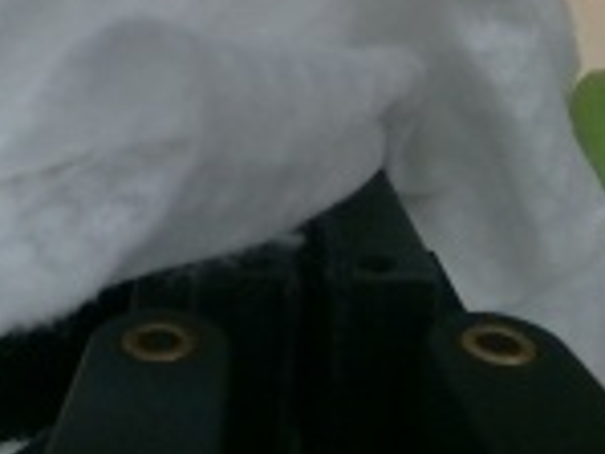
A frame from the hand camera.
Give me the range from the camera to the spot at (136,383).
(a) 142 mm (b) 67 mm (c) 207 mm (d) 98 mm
(b) 67 mm
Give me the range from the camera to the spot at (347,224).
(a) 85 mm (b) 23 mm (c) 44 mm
(a) 85 mm
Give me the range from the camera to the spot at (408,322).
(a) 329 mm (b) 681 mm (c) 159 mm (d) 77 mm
(d) 77 mm
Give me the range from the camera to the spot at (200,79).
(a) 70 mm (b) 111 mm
(a) 70 mm
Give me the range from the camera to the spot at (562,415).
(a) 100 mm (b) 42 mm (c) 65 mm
(c) 65 mm
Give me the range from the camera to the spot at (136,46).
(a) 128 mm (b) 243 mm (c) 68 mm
(c) 68 mm
